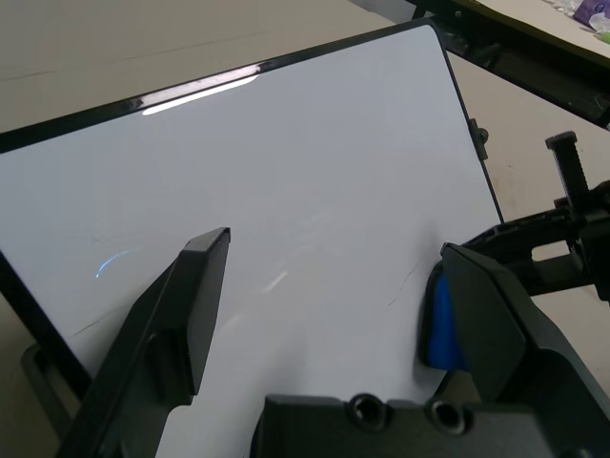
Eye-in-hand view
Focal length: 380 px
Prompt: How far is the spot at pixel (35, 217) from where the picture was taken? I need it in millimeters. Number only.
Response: 87

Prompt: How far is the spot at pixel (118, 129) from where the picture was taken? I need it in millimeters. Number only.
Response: 101

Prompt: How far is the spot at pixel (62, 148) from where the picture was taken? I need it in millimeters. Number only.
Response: 92

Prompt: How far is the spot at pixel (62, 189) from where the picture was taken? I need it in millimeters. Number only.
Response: 91

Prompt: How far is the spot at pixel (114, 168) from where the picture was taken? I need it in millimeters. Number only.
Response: 99

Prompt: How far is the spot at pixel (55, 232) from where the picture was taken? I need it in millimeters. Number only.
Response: 89

